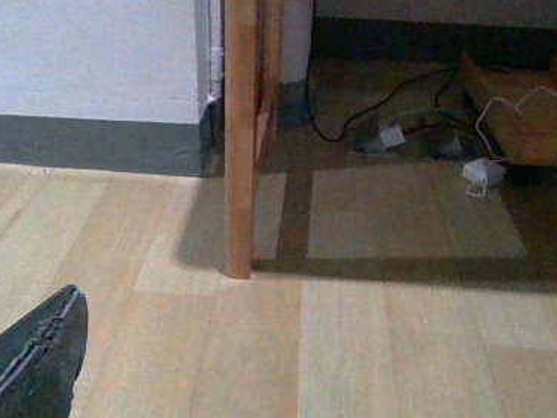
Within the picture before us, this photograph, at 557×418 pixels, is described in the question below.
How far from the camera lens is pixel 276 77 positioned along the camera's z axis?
1147 millimetres

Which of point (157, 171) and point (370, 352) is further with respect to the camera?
point (157, 171)

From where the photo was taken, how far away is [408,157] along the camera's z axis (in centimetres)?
120.2

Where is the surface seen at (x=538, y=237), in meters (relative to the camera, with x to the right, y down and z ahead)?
(0.426, 0.047, 0.993)

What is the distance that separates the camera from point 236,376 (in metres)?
0.737

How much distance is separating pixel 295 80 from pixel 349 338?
602mm

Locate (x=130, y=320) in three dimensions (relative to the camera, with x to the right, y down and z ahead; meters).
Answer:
(-0.199, 0.150, 0.814)

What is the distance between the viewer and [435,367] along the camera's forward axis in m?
0.758

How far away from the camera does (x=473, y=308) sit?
85.1cm

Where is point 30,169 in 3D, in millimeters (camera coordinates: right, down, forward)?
(-467, -74, 1126)

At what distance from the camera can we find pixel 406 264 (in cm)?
92.9

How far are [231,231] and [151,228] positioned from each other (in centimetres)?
19.5

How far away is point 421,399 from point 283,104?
0.708 metres

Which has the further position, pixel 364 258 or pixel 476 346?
pixel 364 258

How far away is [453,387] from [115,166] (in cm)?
71.3

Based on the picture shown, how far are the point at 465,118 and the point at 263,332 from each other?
0.791 meters

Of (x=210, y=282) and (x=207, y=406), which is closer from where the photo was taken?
(x=207, y=406)

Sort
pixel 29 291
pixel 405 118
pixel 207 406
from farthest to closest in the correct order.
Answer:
pixel 405 118
pixel 29 291
pixel 207 406

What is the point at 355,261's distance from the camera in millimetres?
929

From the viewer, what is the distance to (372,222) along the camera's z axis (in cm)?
101.7

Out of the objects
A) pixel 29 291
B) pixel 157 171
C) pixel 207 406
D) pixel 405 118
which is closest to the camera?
pixel 207 406

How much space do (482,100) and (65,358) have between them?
1.348m

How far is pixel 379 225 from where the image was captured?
1009 millimetres
